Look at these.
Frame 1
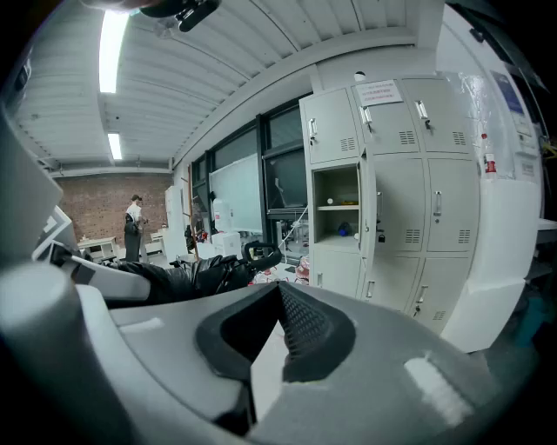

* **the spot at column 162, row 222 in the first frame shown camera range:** 2.93 meters
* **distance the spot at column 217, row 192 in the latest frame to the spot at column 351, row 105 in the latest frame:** 2.51 meters
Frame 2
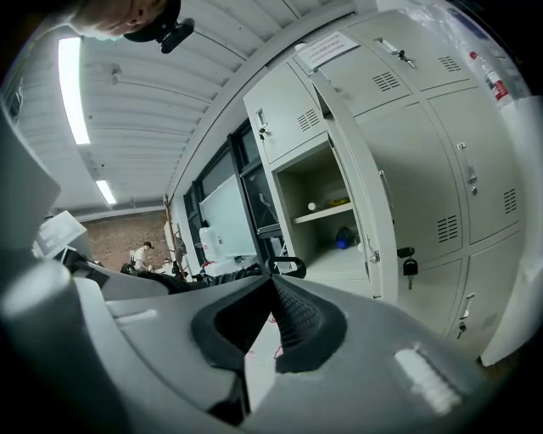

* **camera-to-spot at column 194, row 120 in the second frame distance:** 1.43 meters
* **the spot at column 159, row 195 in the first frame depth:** 2.85 meters
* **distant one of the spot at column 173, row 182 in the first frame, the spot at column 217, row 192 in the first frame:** the spot at column 173, row 182 in the first frame
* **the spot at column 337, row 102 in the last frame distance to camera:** 0.12 meters
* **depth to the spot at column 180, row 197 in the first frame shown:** 2.76 meters
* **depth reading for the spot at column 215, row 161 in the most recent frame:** 2.05 meters
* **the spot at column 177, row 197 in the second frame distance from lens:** 2.97 meters
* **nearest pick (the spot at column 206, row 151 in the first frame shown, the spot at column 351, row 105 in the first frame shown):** the spot at column 351, row 105 in the first frame shown
